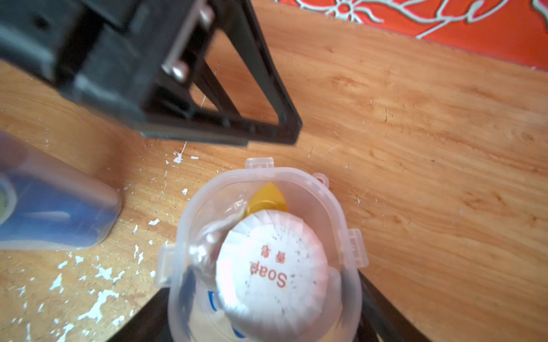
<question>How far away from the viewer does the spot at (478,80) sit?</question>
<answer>0.324 m.</answer>
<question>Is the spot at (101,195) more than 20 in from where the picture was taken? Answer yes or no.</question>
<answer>No.</answer>
